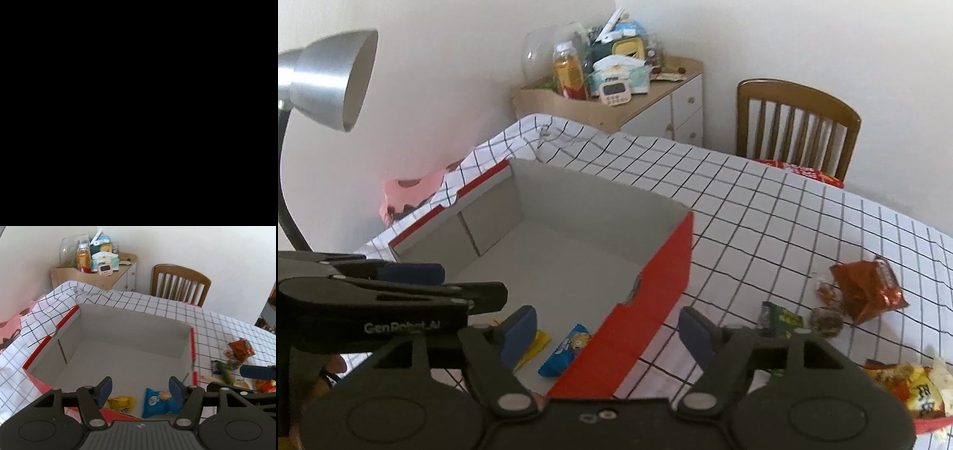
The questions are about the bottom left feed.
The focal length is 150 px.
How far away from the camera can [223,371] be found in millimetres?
324

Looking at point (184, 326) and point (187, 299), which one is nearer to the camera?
point (184, 326)

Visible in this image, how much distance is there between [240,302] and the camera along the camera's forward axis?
107.8 cm

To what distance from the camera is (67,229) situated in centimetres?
59.7

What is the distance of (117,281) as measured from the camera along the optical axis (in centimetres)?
70.3

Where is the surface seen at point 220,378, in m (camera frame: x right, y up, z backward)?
(0.216, -0.105, -0.336)

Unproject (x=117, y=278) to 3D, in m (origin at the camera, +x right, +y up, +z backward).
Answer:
(-0.104, 0.294, -0.686)

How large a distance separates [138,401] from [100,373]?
10.7 centimetres

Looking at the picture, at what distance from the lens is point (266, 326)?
1.966 m

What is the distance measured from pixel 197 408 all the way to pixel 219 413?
0.48 inches

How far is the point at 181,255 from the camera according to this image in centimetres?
97.3

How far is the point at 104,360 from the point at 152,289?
3.125 ft

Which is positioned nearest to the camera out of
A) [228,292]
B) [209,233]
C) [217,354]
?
[217,354]

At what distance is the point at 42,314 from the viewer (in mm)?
435

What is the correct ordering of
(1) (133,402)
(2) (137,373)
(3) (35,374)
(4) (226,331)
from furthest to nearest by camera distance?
(4) (226,331)
(2) (137,373)
(1) (133,402)
(3) (35,374)

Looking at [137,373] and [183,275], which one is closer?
[137,373]

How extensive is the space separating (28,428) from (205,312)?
644 millimetres

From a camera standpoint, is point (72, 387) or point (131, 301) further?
point (131, 301)

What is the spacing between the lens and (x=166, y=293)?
1185 millimetres

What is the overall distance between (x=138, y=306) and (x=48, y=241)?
569mm

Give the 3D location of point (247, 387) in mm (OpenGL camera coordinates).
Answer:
(280, -123, -282)

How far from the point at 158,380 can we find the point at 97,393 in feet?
0.803

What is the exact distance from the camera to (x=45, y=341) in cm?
23.5
